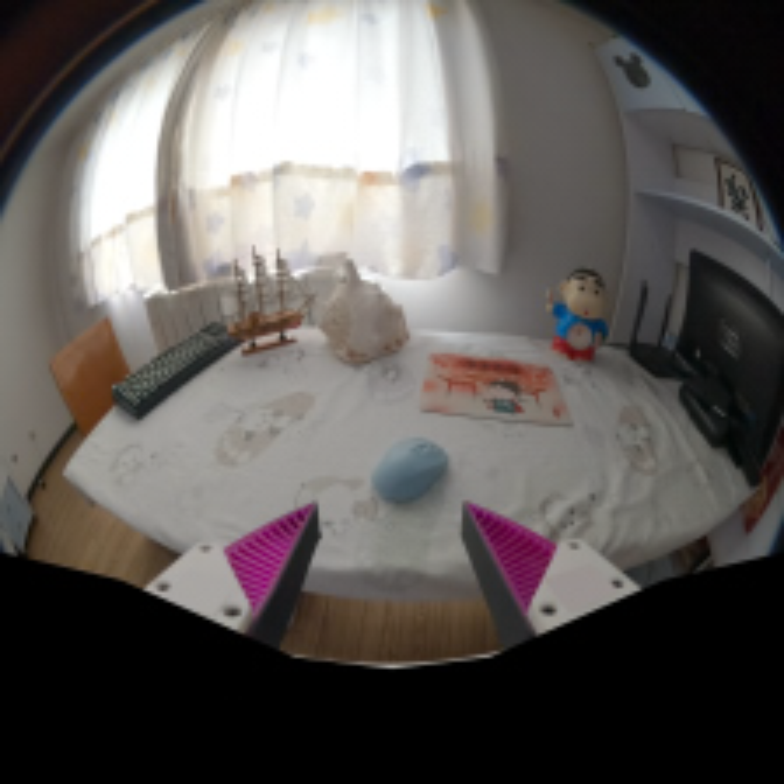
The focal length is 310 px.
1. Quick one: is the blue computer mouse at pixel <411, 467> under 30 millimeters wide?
No.
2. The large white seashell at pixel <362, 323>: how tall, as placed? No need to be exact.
143 millimeters.
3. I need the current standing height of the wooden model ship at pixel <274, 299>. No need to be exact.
158 millimeters.
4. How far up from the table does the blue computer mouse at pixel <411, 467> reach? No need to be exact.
37 millimeters.
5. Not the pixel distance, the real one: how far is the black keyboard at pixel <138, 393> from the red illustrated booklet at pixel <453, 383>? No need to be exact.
597 millimeters.
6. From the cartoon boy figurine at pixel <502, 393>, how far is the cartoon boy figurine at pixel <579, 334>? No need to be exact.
276 millimeters.
